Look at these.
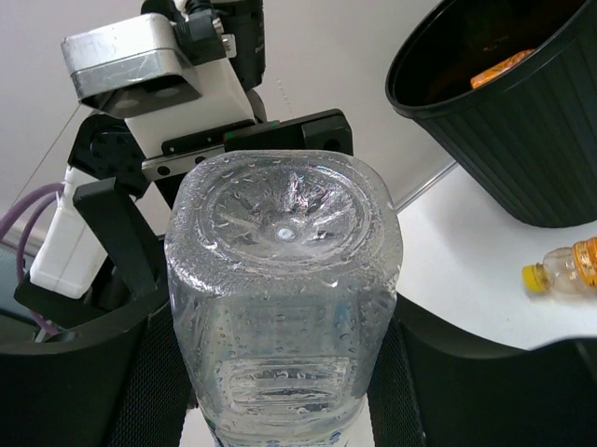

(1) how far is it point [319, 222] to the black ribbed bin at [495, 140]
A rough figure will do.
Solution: Approx. 36 centimeters.
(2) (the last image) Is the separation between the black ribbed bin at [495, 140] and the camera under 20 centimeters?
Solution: No.
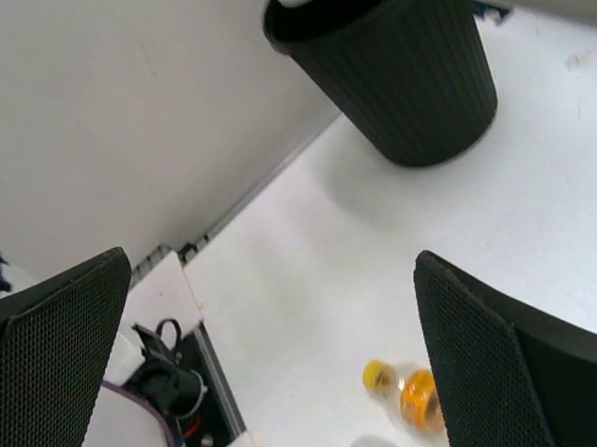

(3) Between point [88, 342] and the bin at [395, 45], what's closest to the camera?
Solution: Point [88, 342].
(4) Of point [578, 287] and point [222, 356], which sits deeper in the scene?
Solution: Point [222, 356].
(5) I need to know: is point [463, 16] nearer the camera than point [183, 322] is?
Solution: Yes.
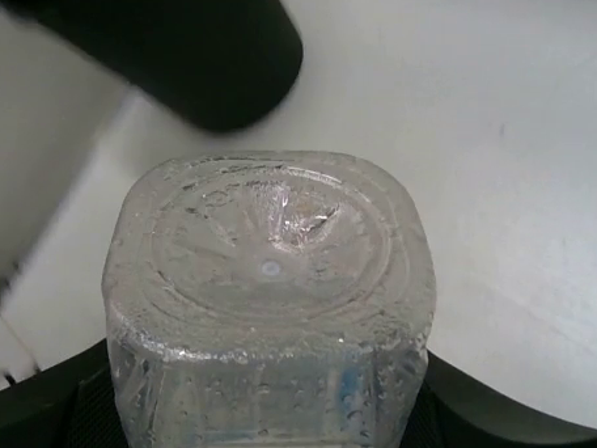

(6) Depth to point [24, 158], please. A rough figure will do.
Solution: Approx. 78 centimeters.
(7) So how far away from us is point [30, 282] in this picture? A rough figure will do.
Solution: Approx. 75 centimeters.
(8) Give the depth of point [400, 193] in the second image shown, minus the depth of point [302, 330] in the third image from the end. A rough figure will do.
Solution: 59 centimeters.
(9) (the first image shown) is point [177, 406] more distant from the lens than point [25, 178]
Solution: No.
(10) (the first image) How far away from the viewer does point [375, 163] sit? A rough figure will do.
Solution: Approx. 75 centimeters.
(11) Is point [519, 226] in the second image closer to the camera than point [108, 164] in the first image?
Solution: No.
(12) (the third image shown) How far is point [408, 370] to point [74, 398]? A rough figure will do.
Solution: Approx. 6 centimeters.
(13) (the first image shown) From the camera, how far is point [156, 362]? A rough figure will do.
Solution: Approx. 9 centimeters.
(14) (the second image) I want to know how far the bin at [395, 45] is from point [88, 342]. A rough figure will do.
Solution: Approx. 45 centimeters.
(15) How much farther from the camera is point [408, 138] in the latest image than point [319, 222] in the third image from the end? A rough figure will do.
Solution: 46 centimeters.
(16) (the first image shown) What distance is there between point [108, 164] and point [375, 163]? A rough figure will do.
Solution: Approx. 58 centimeters.
